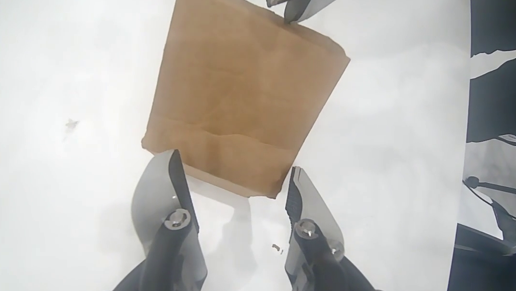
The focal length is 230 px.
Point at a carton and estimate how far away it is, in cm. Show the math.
Pixel: (240, 99)
Opposite edges: (162, 58), (310, 130)
Apparent span = √((310 - 162)² + (130 - 58)²) = 165 px
Actual span ≈ 8.2 cm
Distance = focal length · actual span / apparent span = 230 · 8.2 / 165 = 11.4 cm
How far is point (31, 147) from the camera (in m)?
0.182
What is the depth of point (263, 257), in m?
0.208
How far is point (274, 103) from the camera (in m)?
0.117
